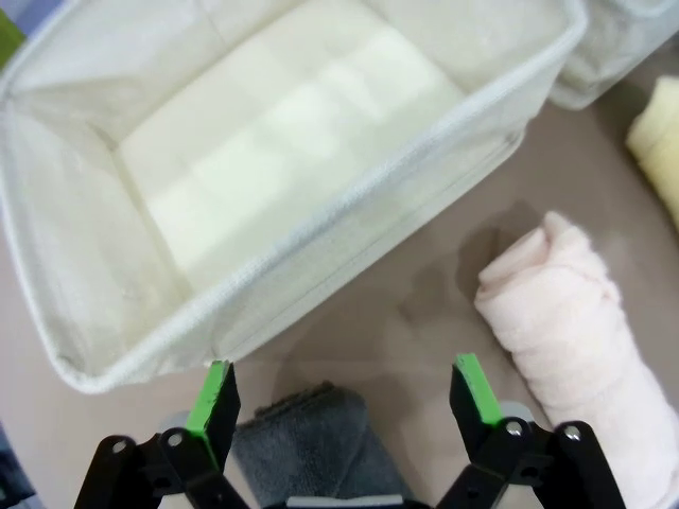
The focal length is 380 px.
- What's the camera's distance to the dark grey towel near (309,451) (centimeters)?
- ~17.6 cm
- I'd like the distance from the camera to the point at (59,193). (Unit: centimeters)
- ~17.9 cm
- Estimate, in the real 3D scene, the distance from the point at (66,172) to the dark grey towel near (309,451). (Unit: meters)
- ~0.221 m
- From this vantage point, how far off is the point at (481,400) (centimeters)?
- ~10.7 cm
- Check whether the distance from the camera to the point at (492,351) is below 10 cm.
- no
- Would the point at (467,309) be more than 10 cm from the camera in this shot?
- yes
